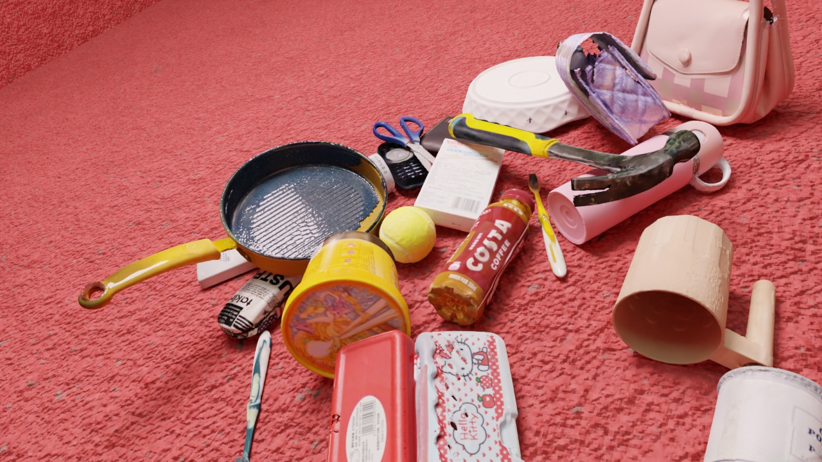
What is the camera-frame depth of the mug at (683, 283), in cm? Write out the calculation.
Edge pixels: (615, 302), (775, 301)
Real size across the line of sight ≈ 13.5 cm
Size in pixels = √((775 − 615)² + (302 − 301)²) = 160 px
Focal length ≈ 590 px
Distance = focal length × real size / size in pixels = 590 × 13.5 / 160 = 49.8 cm
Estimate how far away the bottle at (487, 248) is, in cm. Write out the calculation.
Edge pixels: (527, 192), (443, 319)
Real size across the line of sight ≈ 16.1 cm
Size in pixels = √((527 − 443)² + (319 − 192)²) = 152 px
Distance = focal length × real size / size in pixels = 590 × 16.1 / 152 = 62.5 cm
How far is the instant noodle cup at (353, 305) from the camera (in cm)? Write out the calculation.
Edge pixels: (281, 334), (396, 270)
Real size across the line of sight ≈ 13.1 cm
Size in pixels = √((396 − 281)² + (334 − 270)²) = 132 px
Distance = focal length × real size / size in pixels = 590 × 13.1 / 132 = 58.6 cm
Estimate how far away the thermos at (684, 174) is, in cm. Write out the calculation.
Edge pixels: (550, 216), (723, 147)
Real size across the line of sight ≈ 20.4 cm
Size in pixels = √((723 − 550)² + (216 − 147)²) = 186 px
Distance = focal length × real size / size in pixels = 590 × 20.4 / 186 = 64.7 cm
